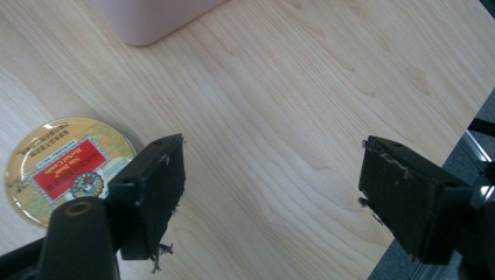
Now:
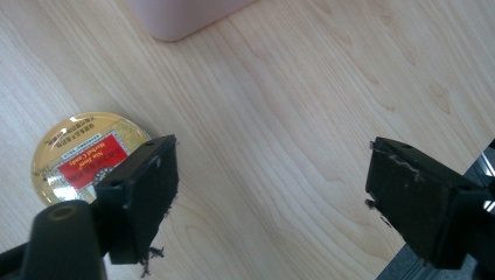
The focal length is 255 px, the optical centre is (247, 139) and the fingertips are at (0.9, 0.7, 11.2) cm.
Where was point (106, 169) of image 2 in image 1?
[84, 174]
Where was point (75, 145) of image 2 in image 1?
[50, 153]
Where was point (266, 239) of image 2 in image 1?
[259, 235]
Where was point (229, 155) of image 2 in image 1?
[212, 153]
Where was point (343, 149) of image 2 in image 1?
[328, 138]
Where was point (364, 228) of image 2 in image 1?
[358, 214]
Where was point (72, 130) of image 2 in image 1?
[46, 138]
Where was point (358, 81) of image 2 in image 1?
[335, 70]
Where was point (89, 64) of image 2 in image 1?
[62, 74]
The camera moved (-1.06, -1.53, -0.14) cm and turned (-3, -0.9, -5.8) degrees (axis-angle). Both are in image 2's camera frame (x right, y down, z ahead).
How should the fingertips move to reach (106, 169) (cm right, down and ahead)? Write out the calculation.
Match in image 1: (84, 174)
Lens distortion: small
With the camera's turn undone = (84, 174) rotated by (3, 0.9, 5.8) degrees = (88, 144)
Shift in y = 144 - 169 = -25 px
Pixels from centre = 144 - 139 = 5 px
Depth = (focal length · move down - pixels from centre · move ahead) / shift = (255 · (-1.53) - 5 · (-0.14)) / (-25) = (-390.15 - (-0.7)) / (-25) = -389.45 / (-25) = 15.6 cm
Right of the camera = (x - centre x) · depth / focal length = (106 - 247) · 15.6 / 255 = -8.6 cm
Down from the camera = (y - centre y) · depth / focal length = (169 - 139) · 15.6 / 255 = 1.8 cm
From the fingertips = (right, down, depth) - fingertips = (-8.6, 1.8, 15.6) - (0.9, 0.7, 11.2) = (-9.5, 1.1, 4.4) cm
Would the fingertips close on that exact spot? no
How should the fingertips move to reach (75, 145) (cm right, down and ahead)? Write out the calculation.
Match in image 1: (50, 153)
Lens distortion: small
With the camera's turn undone = (50, 153) rotated by (3, 0.9, 5.8) degrees = (56, 120)
Shift in y = 120 - 145 = -25 px
Pixels from centre = 120 - 139 = -19 px
Depth = (focal length · move down - pixels from centre · move ahead) / shift = (255 · (-1.53) - (-19) · (-0.14)) / (-25) = (-390.15 - 2.66) / (-25) = -392.81 / (-25) = 15.7 cm
Right of the camera = (x - centre x) · depth / focal length = (75 - 247) · 15.7 / 255 = -10.6 cm
Down from the camera = (y - centre y) · depth / focal length = (145 - 139) · 15.7 / 255 = 0.4 cm
From the fingertips = (right, down, depth) - fingertips = (-10.6, 0.4, 15.7) - (0.9, 0.7, 11.2) = (-11.5, -0.3, 4.5) cm
Would the fingertips close on that exact spot? no
